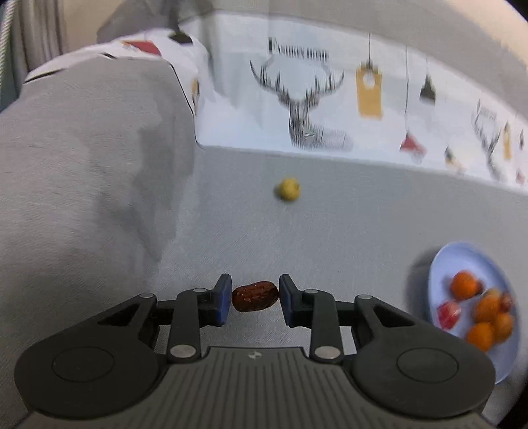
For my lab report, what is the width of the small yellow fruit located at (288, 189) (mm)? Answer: 29 millimeters.
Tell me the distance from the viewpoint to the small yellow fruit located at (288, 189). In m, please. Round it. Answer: 0.29 meters.
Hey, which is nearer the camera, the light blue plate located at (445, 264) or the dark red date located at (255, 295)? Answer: The dark red date.
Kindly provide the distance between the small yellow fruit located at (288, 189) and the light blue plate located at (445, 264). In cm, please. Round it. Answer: 23 centimeters.
